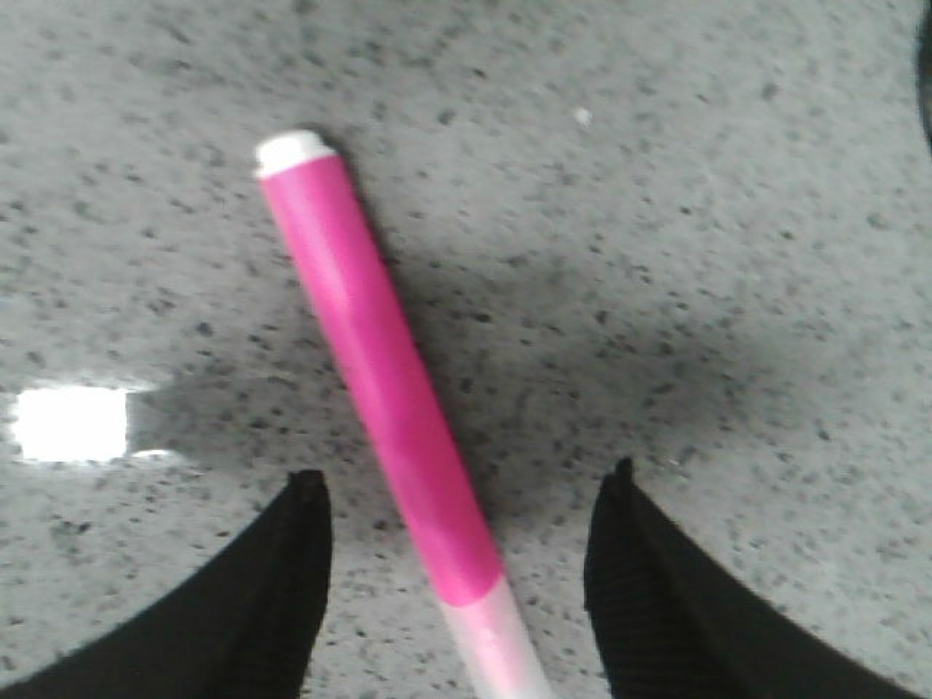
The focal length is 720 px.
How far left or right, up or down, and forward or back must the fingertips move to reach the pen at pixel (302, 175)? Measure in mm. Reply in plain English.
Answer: To land the fingertips on the pen, translate the gripper 29 mm to the left, 51 mm up and 34 mm forward.
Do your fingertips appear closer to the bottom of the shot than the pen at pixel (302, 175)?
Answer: Yes.
